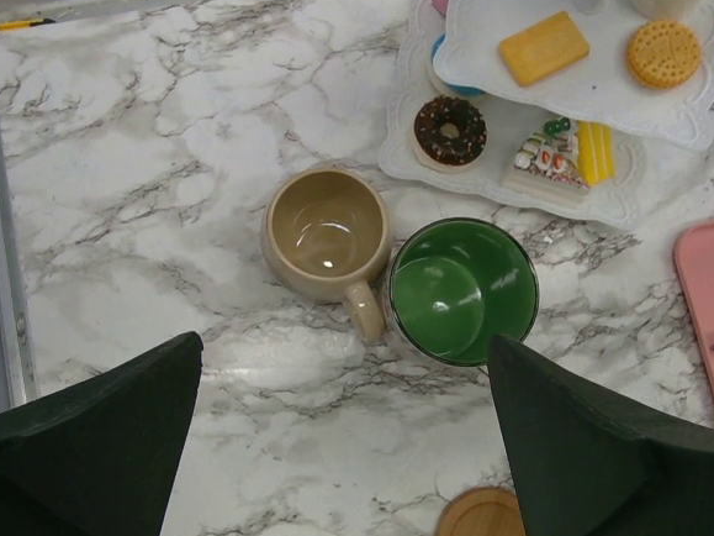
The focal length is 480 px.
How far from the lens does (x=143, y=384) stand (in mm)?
111

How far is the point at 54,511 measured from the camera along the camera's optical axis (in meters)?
0.079

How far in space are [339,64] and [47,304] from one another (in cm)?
33.9

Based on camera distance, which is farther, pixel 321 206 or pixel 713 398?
pixel 713 398

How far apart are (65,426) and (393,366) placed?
34.9 cm

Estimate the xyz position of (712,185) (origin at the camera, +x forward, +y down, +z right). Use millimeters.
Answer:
(470, -81, 351)

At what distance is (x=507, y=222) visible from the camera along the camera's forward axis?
449 mm

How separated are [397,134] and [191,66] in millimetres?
204

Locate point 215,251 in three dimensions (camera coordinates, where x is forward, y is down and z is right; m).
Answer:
(0.427, -0.014, -0.124)

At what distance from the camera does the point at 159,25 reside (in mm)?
466

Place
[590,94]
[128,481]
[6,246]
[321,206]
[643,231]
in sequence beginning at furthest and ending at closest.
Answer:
[643,231], [6,246], [321,206], [590,94], [128,481]

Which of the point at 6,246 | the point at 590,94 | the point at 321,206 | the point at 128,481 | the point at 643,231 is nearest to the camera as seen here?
the point at 128,481

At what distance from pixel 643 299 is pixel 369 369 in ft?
0.866

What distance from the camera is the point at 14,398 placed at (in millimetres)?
405

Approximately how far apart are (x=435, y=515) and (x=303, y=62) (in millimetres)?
426

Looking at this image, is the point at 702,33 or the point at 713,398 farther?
the point at 713,398

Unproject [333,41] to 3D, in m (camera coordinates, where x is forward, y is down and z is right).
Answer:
(0.474, -0.219, -0.023)

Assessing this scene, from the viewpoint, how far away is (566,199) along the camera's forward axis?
0.433 meters

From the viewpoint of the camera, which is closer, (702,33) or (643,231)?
(702,33)

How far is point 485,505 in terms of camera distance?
1.289 feet

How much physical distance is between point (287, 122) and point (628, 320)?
0.364 m

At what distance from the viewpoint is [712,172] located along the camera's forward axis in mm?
473

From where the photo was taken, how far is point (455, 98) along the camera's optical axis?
1.444 feet
